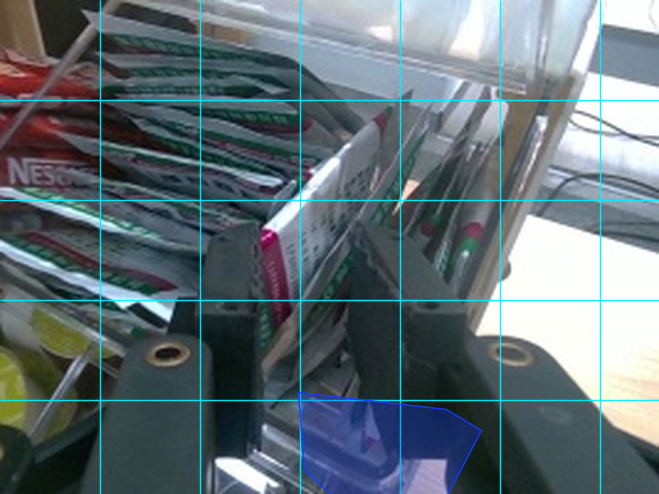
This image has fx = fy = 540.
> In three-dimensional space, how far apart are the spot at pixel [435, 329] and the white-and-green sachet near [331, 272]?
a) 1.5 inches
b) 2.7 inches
b) 2.7 inches
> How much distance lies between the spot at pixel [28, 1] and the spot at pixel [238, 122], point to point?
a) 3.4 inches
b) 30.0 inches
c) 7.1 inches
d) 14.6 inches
c) 7.1 inches
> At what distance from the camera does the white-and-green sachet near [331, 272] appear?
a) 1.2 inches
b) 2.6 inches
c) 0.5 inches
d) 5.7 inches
d) 5.7 inches
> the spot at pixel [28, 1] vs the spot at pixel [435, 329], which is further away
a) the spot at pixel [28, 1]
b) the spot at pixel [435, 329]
a) the spot at pixel [28, 1]
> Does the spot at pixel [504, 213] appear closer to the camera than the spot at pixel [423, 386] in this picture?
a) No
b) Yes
a) No
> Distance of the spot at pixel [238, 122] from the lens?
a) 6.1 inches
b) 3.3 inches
a) 6.1 inches
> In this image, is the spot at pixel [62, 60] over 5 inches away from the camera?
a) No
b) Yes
b) Yes
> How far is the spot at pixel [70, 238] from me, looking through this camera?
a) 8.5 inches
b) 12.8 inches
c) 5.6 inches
c) 5.6 inches
